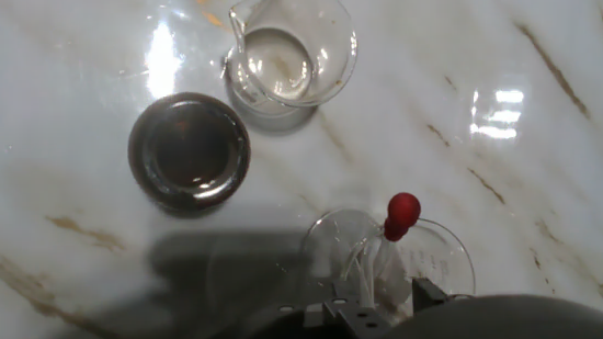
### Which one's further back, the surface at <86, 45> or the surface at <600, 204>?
The surface at <600, 204>

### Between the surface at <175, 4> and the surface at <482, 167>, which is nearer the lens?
The surface at <175, 4>

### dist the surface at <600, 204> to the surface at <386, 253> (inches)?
~7.3 inches

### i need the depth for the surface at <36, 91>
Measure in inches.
~10.8 inches

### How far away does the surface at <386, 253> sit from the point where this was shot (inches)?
~12.2 inches

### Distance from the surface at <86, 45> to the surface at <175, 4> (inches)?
~2.2 inches

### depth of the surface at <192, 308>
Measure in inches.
~11.9 inches

